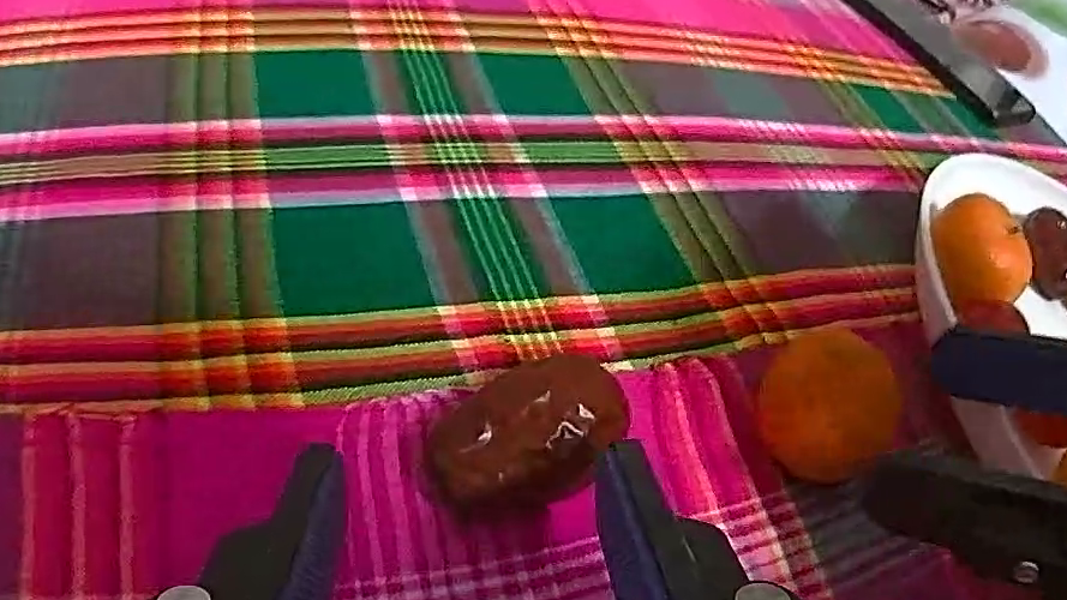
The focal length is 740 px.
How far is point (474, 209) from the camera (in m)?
0.199
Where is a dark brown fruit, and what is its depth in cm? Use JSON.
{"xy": [527, 427], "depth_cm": 13.3}
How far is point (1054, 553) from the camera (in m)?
0.088
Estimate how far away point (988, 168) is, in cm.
23.1
